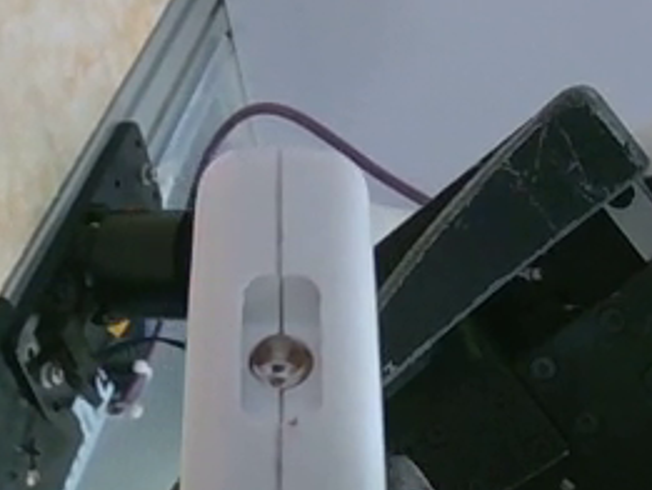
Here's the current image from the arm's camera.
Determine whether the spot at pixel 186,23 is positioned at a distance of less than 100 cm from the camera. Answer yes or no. yes
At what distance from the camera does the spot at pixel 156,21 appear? About 73.2 cm from the camera.
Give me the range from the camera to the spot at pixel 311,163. Somewhere near 10.2 cm.
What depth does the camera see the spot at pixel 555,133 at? The camera is 20.4 cm from the spot at pixel 555,133.
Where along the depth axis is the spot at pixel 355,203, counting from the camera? 10.1 cm from the camera.
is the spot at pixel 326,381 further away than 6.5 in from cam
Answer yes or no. no
